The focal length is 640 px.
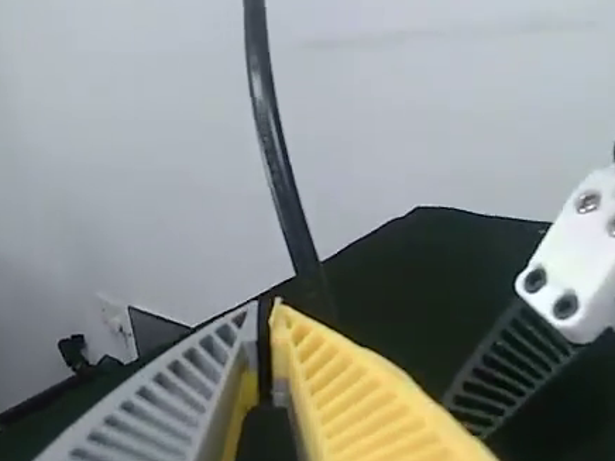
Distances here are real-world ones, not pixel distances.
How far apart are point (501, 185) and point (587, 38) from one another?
17.9 centimetres

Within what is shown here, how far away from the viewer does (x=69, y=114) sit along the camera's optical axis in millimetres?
1134

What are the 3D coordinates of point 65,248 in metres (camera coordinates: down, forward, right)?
(0.038, 1.324, -0.500)

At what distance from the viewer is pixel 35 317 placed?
151.9 cm

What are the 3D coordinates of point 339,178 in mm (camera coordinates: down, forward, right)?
(-69, 844, 42)

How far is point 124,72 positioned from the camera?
101.1 cm

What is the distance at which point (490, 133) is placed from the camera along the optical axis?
27.49 inches

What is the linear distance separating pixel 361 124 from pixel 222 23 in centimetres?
24.7

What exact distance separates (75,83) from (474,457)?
1.127 meters

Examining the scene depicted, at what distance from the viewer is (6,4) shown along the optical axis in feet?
3.630

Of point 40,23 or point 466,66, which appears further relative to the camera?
point 40,23

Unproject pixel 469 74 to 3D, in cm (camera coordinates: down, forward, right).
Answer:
(-16.8, 68.5, 17.4)

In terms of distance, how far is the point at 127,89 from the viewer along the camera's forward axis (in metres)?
1.022

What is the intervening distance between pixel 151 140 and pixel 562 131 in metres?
0.646

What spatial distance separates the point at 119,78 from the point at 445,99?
1.843ft

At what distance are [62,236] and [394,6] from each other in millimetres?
888

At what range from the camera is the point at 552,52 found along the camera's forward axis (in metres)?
0.627

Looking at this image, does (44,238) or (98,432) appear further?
(44,238)

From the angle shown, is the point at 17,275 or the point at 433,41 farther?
the point at 17,275

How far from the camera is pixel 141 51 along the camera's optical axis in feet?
3.182

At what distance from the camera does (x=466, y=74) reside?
2.252 ft

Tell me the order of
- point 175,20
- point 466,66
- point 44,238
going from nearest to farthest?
point 466,66 < point 175,20 < point 44,238

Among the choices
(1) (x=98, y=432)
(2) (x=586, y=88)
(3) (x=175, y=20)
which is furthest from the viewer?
(3) (x=175, y=20)
